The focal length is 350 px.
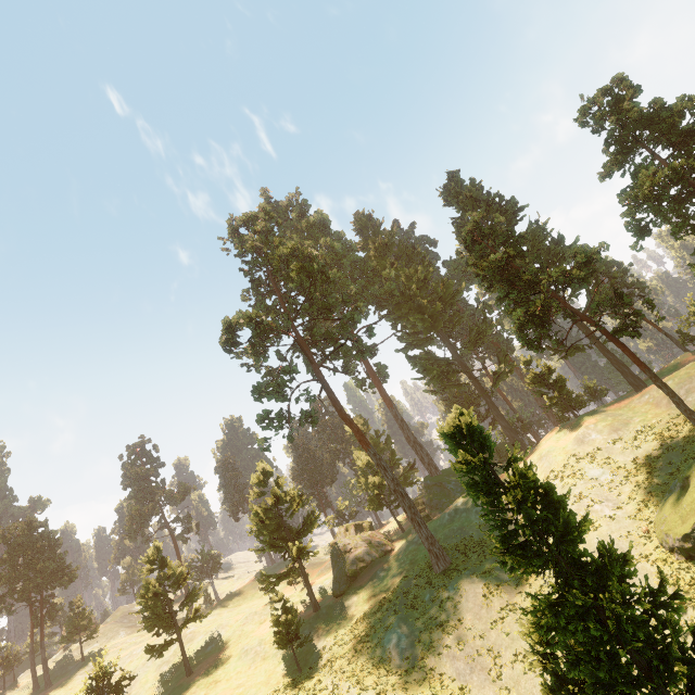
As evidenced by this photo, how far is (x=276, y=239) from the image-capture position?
43500 millimetres

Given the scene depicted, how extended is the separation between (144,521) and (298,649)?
155 ft

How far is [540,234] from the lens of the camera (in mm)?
45719

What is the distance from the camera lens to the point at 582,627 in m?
10.7

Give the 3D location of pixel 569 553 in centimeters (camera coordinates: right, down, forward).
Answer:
(805, 746, 1259)

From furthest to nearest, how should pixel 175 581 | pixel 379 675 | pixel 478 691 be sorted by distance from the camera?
pixel 175 581 > pixel 379 675 > pixel 478 691

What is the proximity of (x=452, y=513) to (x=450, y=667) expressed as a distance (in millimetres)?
15842

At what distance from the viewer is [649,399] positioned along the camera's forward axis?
110 feet

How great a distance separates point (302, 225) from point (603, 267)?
4335cm

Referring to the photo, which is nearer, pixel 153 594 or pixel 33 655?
pixel 153 594

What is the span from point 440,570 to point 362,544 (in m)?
11.8

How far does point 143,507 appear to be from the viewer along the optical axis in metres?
64.3

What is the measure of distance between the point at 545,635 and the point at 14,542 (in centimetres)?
7853

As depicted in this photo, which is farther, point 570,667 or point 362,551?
point 362,551

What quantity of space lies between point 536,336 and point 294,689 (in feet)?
113

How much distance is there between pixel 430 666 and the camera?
2412 cm

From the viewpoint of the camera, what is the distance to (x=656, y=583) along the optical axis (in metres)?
19.8

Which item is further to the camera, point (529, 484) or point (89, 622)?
point (89, 622)

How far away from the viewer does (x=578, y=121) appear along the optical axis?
2762 cm

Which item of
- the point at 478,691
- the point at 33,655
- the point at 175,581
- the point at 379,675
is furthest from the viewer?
the point at 33,655

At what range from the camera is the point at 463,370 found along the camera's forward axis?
169 feet

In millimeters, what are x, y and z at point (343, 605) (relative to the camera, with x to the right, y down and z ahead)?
(-384, 26069, 35125)

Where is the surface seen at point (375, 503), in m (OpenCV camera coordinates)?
(3.73, 21.01, 46.84)
